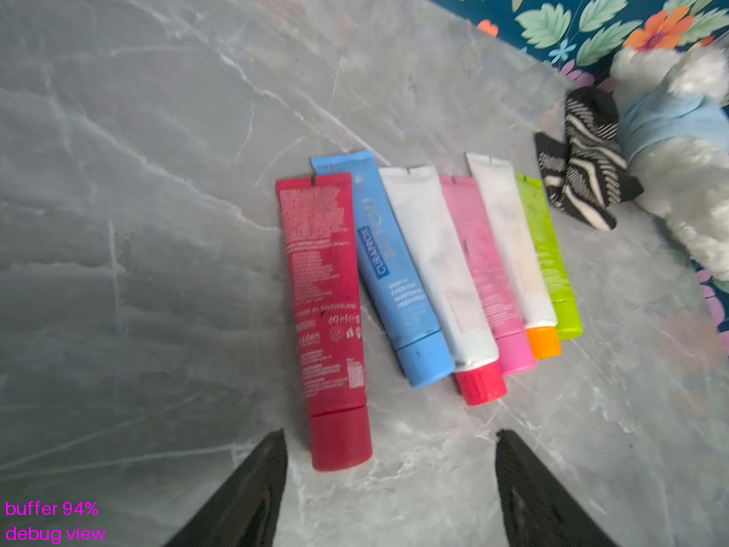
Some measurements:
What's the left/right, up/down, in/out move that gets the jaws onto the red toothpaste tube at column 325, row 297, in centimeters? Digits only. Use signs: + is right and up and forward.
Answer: [-3.8, +0.3, +7.4]
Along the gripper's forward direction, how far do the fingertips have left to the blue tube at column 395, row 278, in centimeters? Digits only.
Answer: 9.8
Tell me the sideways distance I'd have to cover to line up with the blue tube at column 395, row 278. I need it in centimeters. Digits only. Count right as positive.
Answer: -0.3
